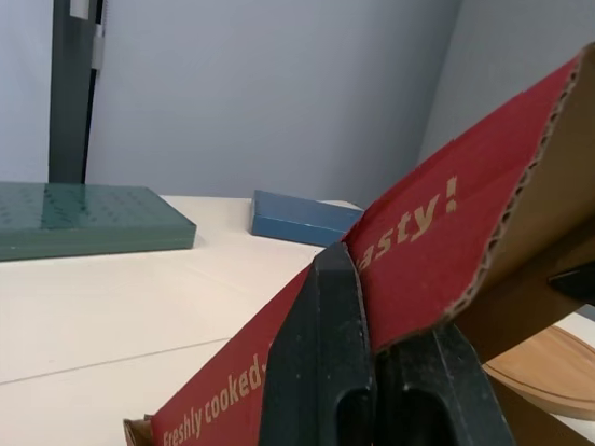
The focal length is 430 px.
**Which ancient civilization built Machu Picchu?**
The Inca civilization

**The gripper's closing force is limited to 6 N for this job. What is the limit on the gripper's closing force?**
6 N

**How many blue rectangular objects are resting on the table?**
There is one blue rectangular object on the table.

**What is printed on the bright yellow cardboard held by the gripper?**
The cardboard is red, not yellow; it reads "Freshly cooked" and "tasty!".

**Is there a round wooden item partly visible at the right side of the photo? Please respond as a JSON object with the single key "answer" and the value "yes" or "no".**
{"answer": "yes"}

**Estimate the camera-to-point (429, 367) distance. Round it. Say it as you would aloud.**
six centimetres

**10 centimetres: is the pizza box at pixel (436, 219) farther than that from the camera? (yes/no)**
no

